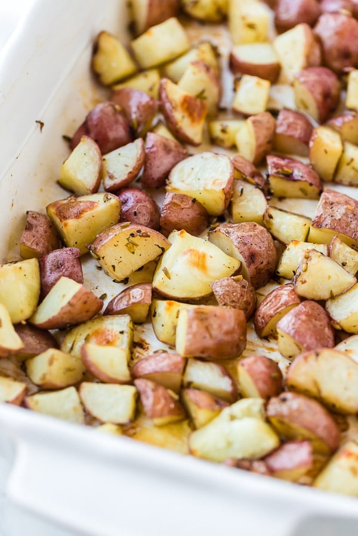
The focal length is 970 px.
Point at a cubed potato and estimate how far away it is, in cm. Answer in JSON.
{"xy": [234, 434], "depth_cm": 42.9}
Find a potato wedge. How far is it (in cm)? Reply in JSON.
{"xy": [126, 248], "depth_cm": 50.3}
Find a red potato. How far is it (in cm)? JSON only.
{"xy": [104, 128], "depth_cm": 56.2}
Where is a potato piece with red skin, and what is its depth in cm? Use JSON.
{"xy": [304, 421], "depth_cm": 43.3}
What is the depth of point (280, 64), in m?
0.616
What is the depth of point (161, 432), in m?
0.454
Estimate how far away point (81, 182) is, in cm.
53.8
